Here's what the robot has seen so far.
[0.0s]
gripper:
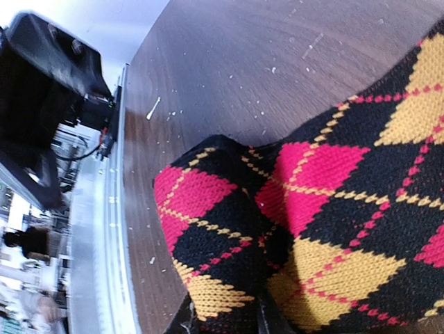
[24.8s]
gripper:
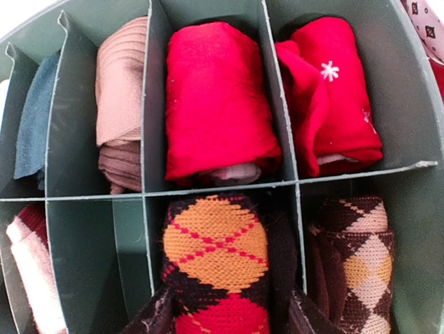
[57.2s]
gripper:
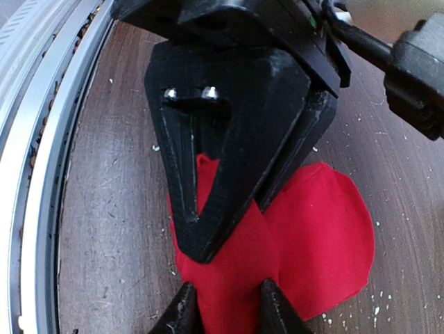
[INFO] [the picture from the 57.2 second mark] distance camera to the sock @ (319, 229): 120 millimetres.
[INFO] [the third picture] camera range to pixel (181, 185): 86 millimetres.
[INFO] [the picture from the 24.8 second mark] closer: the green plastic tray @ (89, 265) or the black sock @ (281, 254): The black sock.
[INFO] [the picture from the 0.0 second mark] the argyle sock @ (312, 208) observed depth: 75 millimetres.
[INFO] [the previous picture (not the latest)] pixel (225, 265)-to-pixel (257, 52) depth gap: 53 millimetres.
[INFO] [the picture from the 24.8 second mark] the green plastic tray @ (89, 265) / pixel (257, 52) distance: 165 millimetres.
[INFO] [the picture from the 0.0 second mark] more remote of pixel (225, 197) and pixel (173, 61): Pixel (173, 61).
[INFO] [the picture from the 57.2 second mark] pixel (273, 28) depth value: 47 millimetres.
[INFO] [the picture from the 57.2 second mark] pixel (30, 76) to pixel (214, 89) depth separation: 66 millimetres.
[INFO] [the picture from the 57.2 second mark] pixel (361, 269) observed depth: 115 millimetres.
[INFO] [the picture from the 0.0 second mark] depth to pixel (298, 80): 111 millimetres.
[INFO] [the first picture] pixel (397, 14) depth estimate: 72 millimetres.
